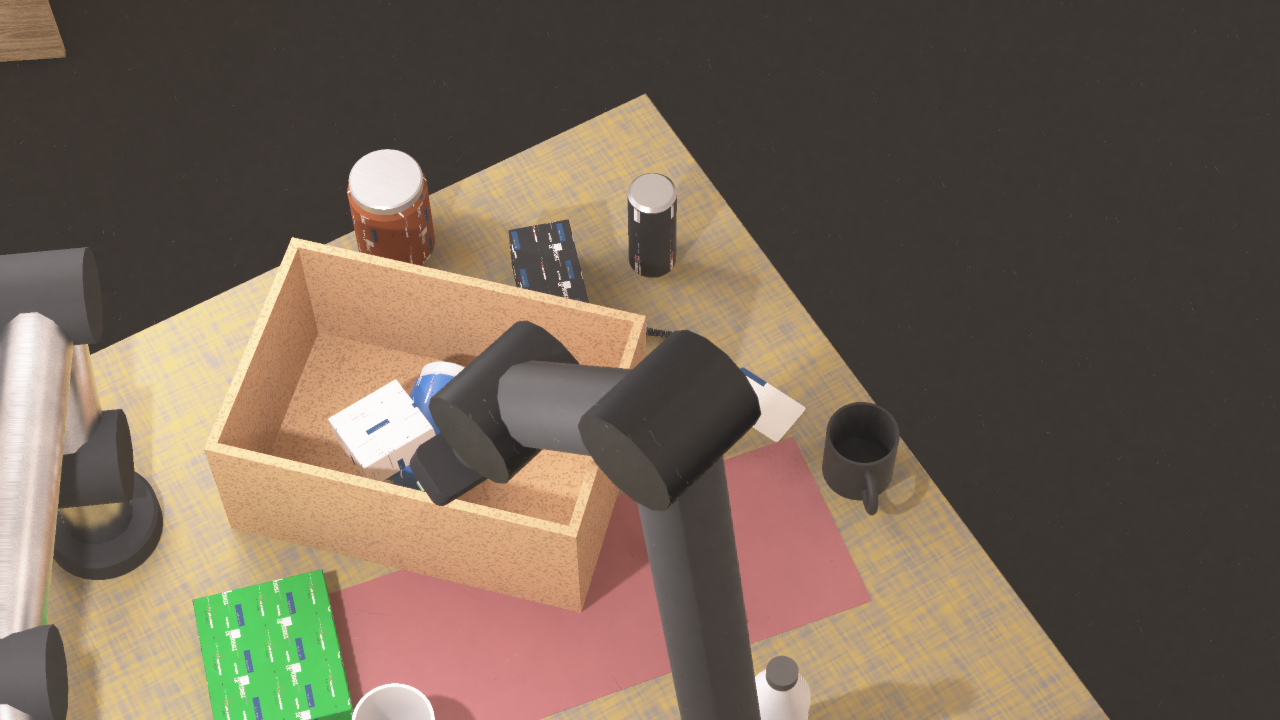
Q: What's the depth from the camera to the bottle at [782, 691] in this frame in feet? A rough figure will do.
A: 7 ft
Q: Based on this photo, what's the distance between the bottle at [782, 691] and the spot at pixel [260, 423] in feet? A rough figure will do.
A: 2 ft
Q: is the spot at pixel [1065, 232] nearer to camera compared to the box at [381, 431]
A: No
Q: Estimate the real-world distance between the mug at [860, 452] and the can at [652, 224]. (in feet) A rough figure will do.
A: 1 ft
